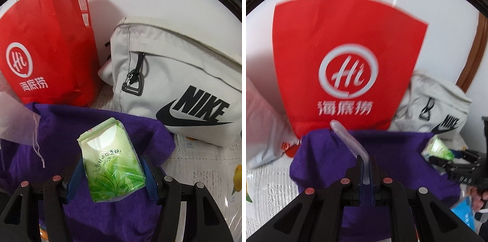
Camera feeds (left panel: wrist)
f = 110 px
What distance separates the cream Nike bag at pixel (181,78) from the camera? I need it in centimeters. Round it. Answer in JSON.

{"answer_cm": 13}

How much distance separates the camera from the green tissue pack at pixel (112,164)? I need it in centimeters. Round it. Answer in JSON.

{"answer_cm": 10}

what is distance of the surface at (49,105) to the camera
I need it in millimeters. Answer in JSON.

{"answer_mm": 212}

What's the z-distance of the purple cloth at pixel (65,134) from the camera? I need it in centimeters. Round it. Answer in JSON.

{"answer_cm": 20}

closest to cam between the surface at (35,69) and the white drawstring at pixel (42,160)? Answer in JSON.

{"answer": "surface at (35,69)"}

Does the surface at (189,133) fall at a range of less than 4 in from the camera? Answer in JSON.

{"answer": false}

